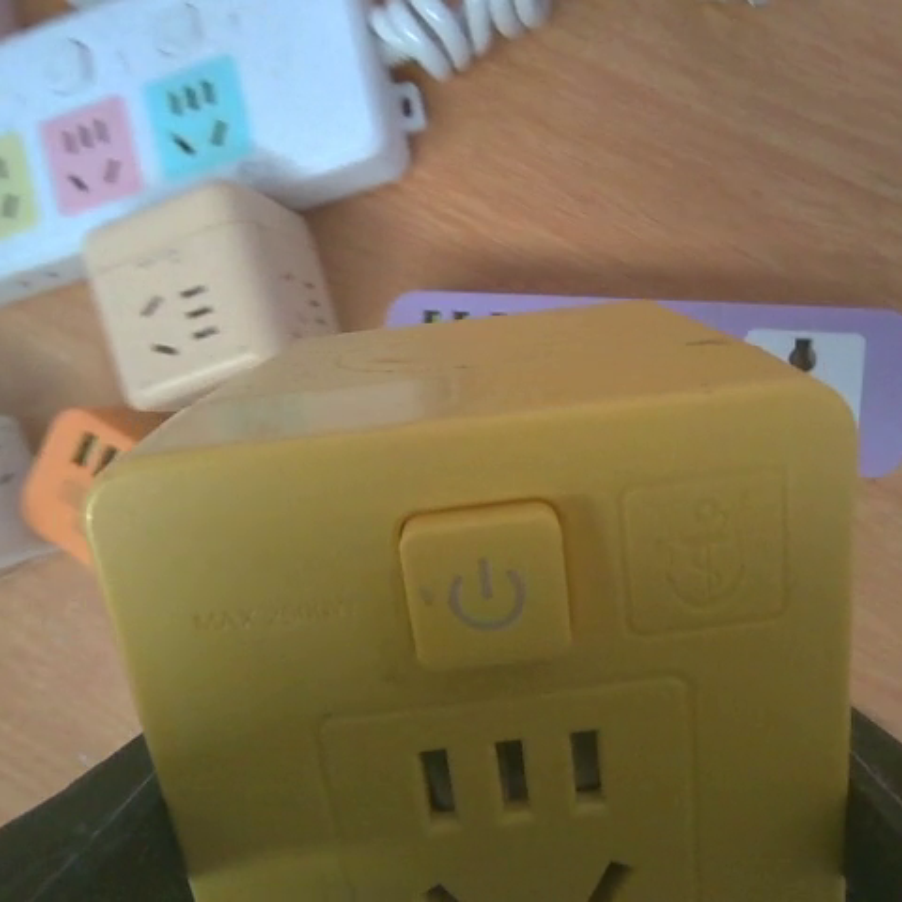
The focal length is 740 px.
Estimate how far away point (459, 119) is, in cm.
25.6
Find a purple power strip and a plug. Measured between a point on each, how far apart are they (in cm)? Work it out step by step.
Purple power strip: at (887, 333), depth: about 20.9 cm
Plug: at (207, 280), depth: about 21.5 cm
Gap in the image plane: about 19.7 cm
Depth gap = 21.5 - 20.9 = 0.6 cm
Total distance = sqrt(gap in the image plane^2 + depth gap^2) = sqrt(19.7^2 + 0.6^2) = 19.7 cm
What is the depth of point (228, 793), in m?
0.064
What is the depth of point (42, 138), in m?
0.251
